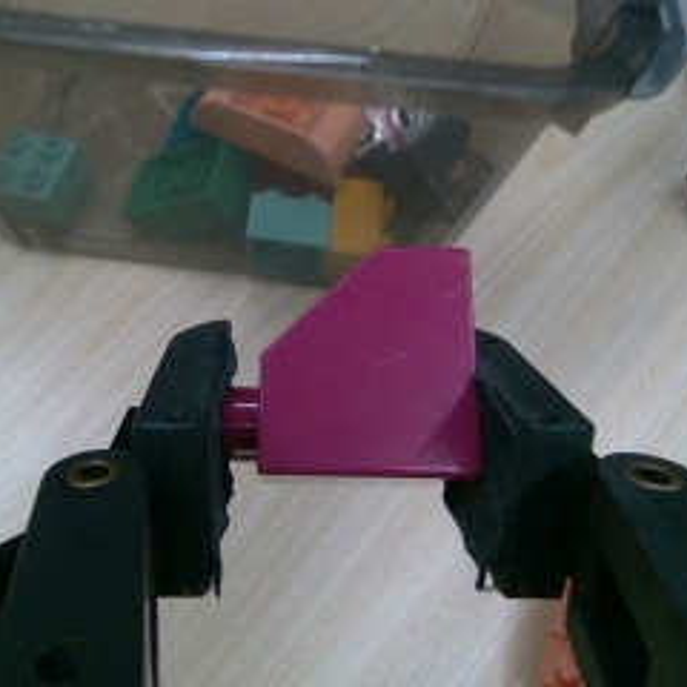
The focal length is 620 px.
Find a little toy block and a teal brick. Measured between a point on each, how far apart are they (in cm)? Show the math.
Little toy block: pixel (38, 178), depth ≈ 21.3 cm
Teal brick: pixel (290, 221), depth ≈ 22.1 cm
Difference across the image ≈ 8.8 cm
Depth difference = 22.1 − 21.3 = 0.8 cm
Total distance = √(difference across the image² + depth difference²) = √(8.8² + 0.8²) = 8.8 cm
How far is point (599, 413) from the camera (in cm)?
24.9
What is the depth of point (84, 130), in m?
0.18
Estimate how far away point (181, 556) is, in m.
0.08
